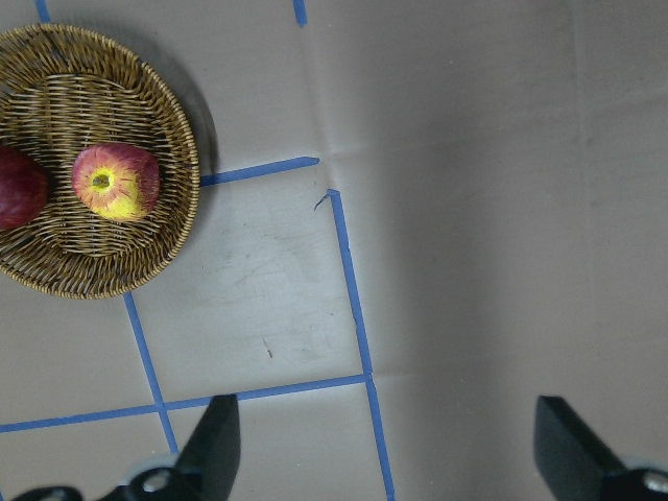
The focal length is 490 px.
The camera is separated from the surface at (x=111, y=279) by 48.3 cm.
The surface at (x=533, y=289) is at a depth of 49.2 cm.
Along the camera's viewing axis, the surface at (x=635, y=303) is 49.2 cm out.
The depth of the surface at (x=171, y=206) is 47.5 cm.
